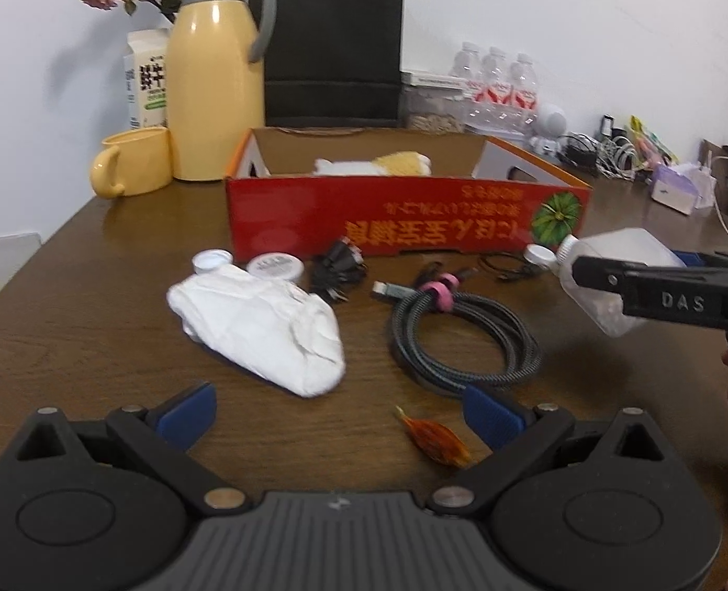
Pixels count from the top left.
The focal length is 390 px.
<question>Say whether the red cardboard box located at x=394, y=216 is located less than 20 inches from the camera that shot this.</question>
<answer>Yes</answer>
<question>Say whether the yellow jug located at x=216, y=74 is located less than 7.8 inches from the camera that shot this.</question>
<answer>No</answer>
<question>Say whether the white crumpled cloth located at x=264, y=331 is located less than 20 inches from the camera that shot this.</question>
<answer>Yes</answer>
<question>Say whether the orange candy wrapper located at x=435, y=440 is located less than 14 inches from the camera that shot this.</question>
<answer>Yes</answer>
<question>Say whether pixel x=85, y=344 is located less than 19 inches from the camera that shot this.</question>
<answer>Yes</answer>
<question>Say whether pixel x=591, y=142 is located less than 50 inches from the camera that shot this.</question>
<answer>Yes</answer>
